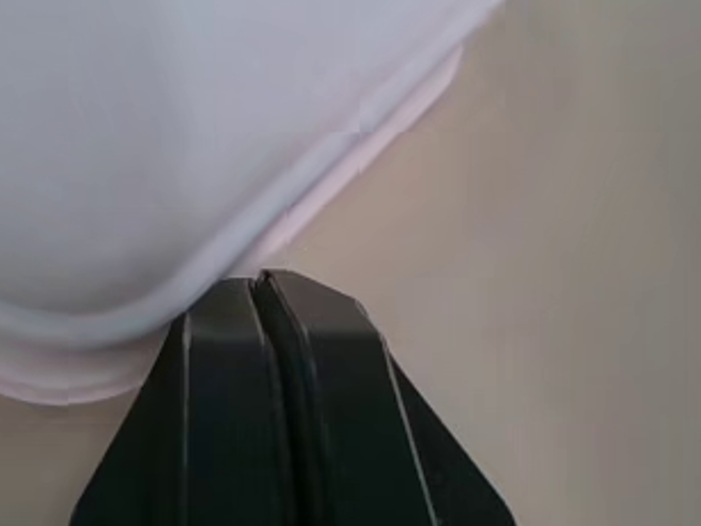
Q: How far does the camera sit from the spot at pixel (460,474)? Roughly is fine. Say it as you would aloud.
A: sixty-six millimetres
Q: Depth reading at the spot at pixel (397,55)? Roughly is fine. Say it as you would aloud.
A: one hundred five millimetres
Q: Determine the distance from the spot at pixel (231,486) to the spot at pixel (397,55). Roughly is fine. Say it as you would aloud.
A: sixty-one millimetres
Q: Give the depth of the spot at pixel (228,258) relative to the camera. Roughly is fine. Say it as you would aloud.
A: eighty-eight millimetres
